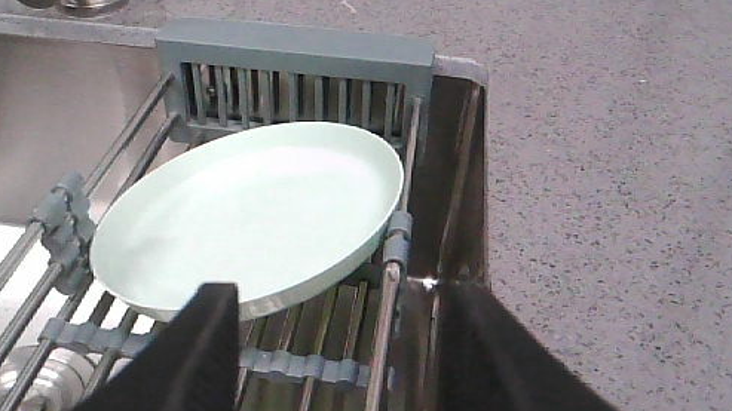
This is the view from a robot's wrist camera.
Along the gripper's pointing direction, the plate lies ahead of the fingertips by 30.4 centimetres.
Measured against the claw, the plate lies left.
